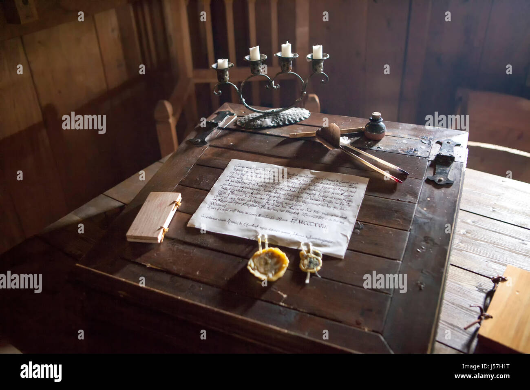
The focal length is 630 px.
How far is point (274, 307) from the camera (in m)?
0.983
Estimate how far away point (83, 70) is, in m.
1.583
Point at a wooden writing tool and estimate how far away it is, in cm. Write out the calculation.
Location: (314, 132)
Endpoints: (289, 136), (363, 129)
Apparent size = sqrt((363 - 289)**2 + (136 - 129)**2) = 74 px
Physical size ~ 16.0 cm
Depth = focal length * physical size / apparent size = 630 * 16.0 / 74 = 136.2 cm
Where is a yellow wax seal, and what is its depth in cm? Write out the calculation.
Location: (268, 262)
Endpoints: (254, 253), (284, 273)
Apparent size = sqrt((284 - 254)**2 + (273 - 253)**2) = 36 px
Physical size ~ 5.8 cm
Depth = focal length * physical size / apparent size = 630 * 5.8 / 36 = 101.5 cm
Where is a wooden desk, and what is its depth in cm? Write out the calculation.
Location: (286, 300)
Endpoints: (77, 266), (451, 236)
Apparent size = sqrt((451 - 77)**2 + (266 - 236)**2) = 375 px
Physical size ~ 62.0 cm
Depth = focal length * physical size / apparent size = 630 * 62.0 / 375 = 104.2 cm
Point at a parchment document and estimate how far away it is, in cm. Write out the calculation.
Location: (283, 205)
Endpoints: (183, 200), (358, 210)
Apparent size = sqrt((358 - 183)**2 + (210 - 200)**2) = 175 px
Physical size ~ 31.6 cm
Depth = focal length * physical size / apparent size = 630 * 31.6 / 175 = 113.8 cm
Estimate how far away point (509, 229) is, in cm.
128.5
